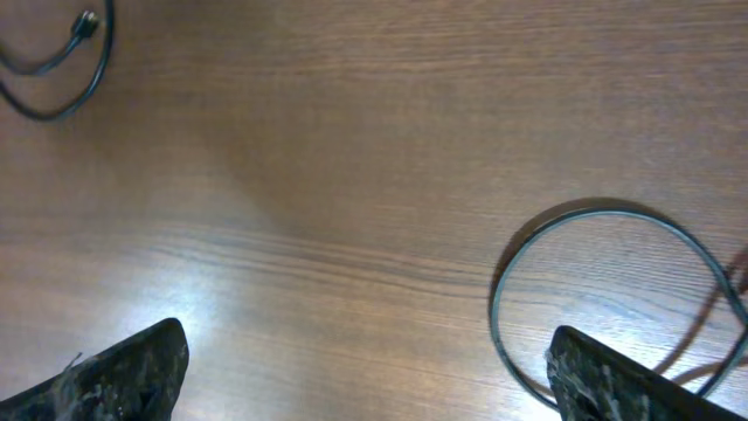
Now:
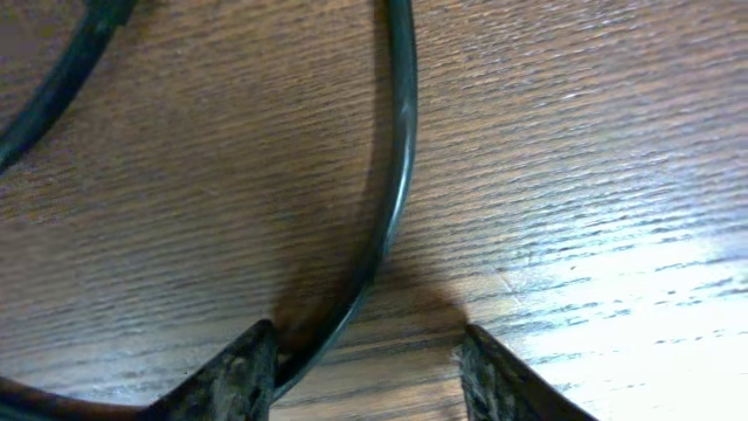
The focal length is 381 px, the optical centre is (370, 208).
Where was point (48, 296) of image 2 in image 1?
[200, 209]
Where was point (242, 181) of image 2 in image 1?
[255, 196]
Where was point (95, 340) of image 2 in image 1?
[207, 225]
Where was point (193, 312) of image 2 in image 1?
[233, 226]
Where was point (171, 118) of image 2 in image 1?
[243, 175]
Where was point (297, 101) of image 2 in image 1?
[273, 180]
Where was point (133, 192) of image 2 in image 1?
[229, 189]
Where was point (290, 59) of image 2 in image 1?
[274, 170]
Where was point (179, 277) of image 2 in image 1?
[233, 215]
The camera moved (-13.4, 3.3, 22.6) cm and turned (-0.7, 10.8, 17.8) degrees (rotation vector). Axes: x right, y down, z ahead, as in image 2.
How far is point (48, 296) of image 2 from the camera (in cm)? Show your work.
Same point in image 1: (200, 209)
Lens distortion: small
Without the rotation = (200, 209) rotated by (0.7, -10.8, -17.8) degrees = (115, 274)
Parallax in x = 115 - 48 = 67 px
Pixels from centre = 115 - 370 = -255 px
Depth = (focal length × move right - pixels from centre × move ahead) / parallax = (381 × (-13.4) - (-255) × 22.6) / 67 = (-5105.4 - (-5763)) / 67 = 657.6 / 67 = 9.8 cm
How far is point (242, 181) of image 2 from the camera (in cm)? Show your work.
Same point in image 1: (255, 196)
Lens distortion: small
Without the rotation = (255, 196) rotated by (0.7, -10.8, -17.8) degrees = (173, 241)
Parallax in x = 173 - 242 = -69 px
Pixels from centre = 173 - 370 = -197 px
Depth = (focal length × move right - pixels from centre × move ahead) / parallax = (381 × (-13.4) - (-197) × 22.6) / (-69) = (-5105.4 - (-4452.2)) / (-69) = -653.2 / (-69) = 9.5 cm
